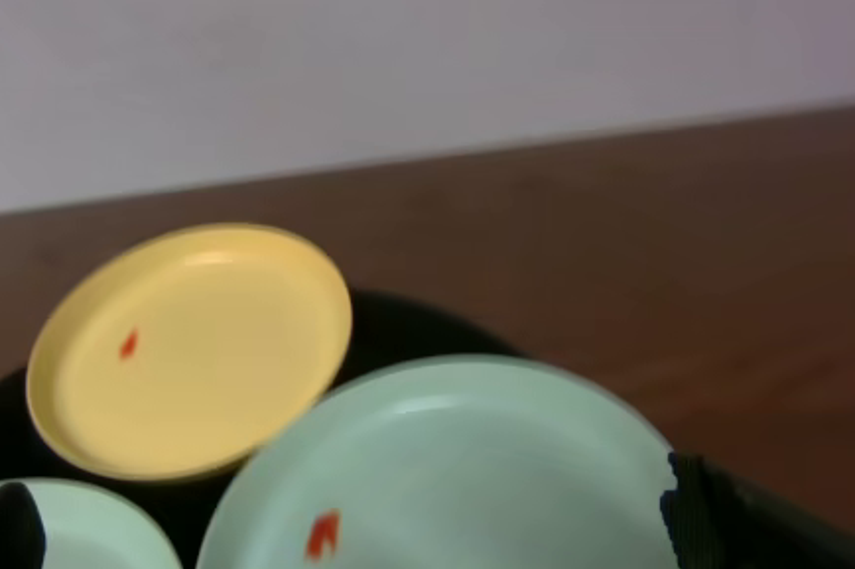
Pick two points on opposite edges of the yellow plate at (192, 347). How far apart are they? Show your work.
Physical size ≈ 18.2 cm
Edge pixels: (37, 428), (340, 277)
Size in the image = √((340 − 37)² + (428 − 277)²) = 339 px
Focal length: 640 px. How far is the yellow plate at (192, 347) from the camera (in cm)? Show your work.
Distance from the camera = focal length × physical size ÷ size in the image = 640 × 18.2 ÷ 339 = 34.4 cm
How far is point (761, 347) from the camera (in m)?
0.33
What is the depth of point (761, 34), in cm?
54.0
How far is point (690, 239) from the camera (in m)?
0.43
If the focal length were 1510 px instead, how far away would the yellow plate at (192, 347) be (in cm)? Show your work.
Distance from the camera = focal length × physical size ÷ size in the image = 1510 × 18.2 ÷ 339 = 81.1 cm
